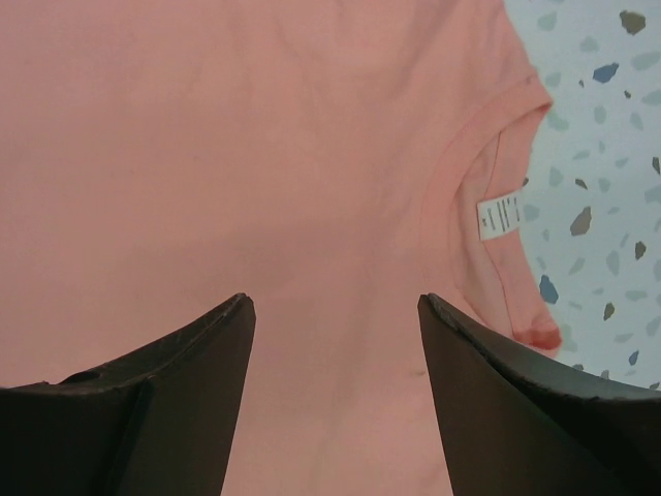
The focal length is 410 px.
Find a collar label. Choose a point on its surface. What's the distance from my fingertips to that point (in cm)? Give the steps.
Where the fingertips would meet: pixel (334, 303), depth ~ 14.9 cm
Collar label: pixel (498, 216), depth ~ 27.3 cm
Forward = object depth - fingertip depth = 27.3 - 14.9 = 12.4 cm
Right of the fingertips ~ 10.9 cm
Down from the fingertips ~ -4.3 cm
Distance = sqrt(forward**2 + right**2 + down**2) = sqrt(12.4**2 + 10.9**2 + (-4.3)**2) = 17.1 cm
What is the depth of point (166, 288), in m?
0.263
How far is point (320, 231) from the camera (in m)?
0.268
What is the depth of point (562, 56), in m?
0.273
